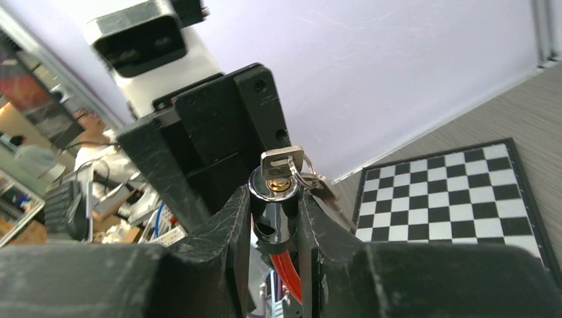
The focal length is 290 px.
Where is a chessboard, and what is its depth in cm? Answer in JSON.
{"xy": [451, 197], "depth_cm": 53.8}
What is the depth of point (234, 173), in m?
0.20
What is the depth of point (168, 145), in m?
0.16
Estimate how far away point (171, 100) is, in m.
0.17
